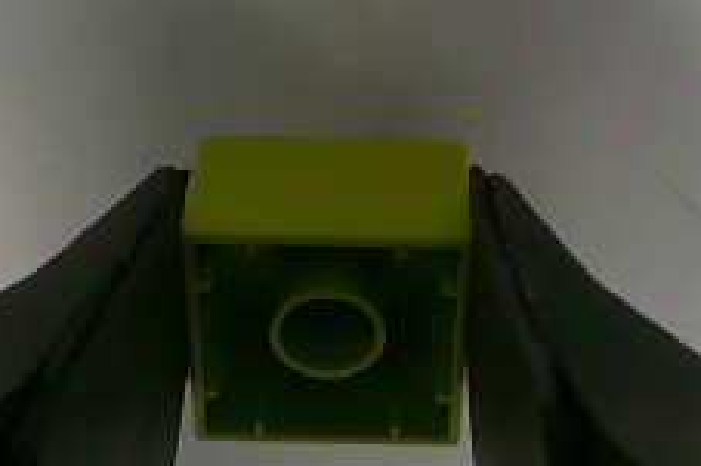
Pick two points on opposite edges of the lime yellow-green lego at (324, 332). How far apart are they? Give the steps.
Physical span ≈ 3.7 cm
Opposite edges: (323, 438), (328, 139)
Apparent span = √((328 - 323)² + (438 - 139)²) = 299 px
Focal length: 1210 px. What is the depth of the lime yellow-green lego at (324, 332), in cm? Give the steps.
Depth = focal length × physical span / apparent span = 1210 × 3.7 / 299 = 15.0 cm
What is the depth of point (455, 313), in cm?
13.4
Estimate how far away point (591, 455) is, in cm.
6.8
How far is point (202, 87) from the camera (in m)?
0.153
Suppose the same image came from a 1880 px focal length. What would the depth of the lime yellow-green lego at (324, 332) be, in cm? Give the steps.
Depth = focal length × physical span / apparent span = 1880 × 3.7 / 299 = 23.3 cm
